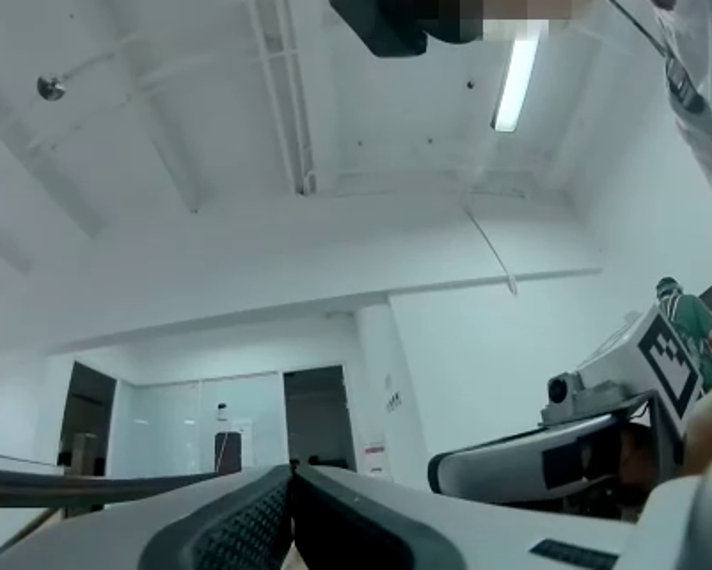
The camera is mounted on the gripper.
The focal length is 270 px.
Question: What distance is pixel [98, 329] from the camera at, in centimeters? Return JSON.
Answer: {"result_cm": 196}

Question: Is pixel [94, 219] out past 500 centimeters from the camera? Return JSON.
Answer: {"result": false}

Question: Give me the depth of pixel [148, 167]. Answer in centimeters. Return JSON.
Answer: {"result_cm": 246}

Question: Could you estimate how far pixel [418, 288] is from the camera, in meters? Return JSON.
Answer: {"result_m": 2.45}

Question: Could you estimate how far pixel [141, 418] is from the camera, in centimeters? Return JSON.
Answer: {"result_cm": 319}

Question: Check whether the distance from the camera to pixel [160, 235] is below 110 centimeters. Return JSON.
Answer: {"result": false}

